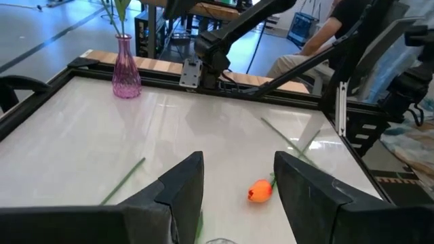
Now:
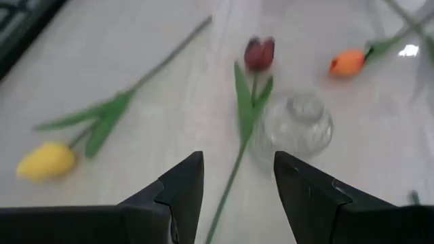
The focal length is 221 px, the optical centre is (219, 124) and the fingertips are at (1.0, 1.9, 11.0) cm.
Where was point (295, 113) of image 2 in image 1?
out of view
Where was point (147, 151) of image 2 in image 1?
out of view
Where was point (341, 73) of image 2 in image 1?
[257, 200]
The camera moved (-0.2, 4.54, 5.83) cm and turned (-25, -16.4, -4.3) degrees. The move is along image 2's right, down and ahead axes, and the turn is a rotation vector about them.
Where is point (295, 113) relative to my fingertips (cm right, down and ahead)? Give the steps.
In image 1: out of view, so can't triangulate
Depth by eye: about 16.7 cm
Right of the camera = (x - centre x) * depth / focal length = (295 - 219) * 16.7 / 221 = 5.7 cm
Down from the camera = (y - centre y) * depth / focal length = (113 - 124) * 16.7 / 221 = -0.8 cm
From the fingertips = (right, down, depth) - fingertips = (5.7, -0.8, 16.7) - (1.0, 1.9, 11.0) = (4.7, -2.7, 5.7) cm
Between the fingers? no
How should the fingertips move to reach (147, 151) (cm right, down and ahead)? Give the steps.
In image 1: out of view, so can't triangulate
Depth by eye: about 25.8 cm
Right of the camera = (x - centre x) * depth / focal length = (147 - 219) * 25.8 / 221 = -8.4 cm
Down from the camera = (y - centre y) * depth / focal length = (151 - 124) * 25.8 / 221 = 3.2 cm
From the fingertips = (right, down, depth) - fingertips = (-8.4, 3.2, 25.8) - (1.0, 1.9, 11.0) = (-9.4, 1.3, 14.8) cm
Between the fingers? no
